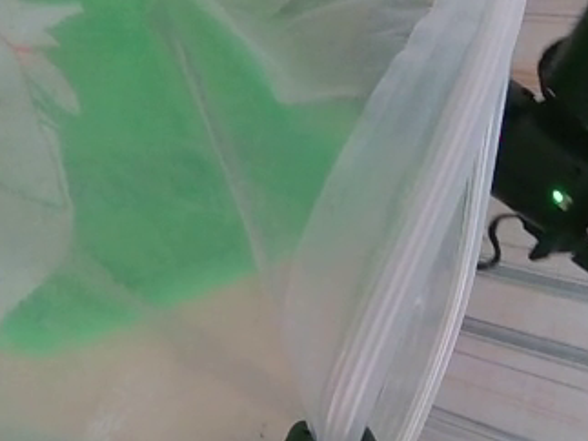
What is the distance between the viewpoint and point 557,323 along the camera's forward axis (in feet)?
2.590

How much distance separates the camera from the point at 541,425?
31.10 inches

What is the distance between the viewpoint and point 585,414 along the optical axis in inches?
30.21

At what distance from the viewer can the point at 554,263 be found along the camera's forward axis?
79.6 cm

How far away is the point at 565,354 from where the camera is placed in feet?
2.566

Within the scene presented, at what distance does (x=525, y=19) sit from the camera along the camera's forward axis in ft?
2.734

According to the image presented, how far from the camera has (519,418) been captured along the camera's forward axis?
0.804 metres

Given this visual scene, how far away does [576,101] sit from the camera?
326 mm
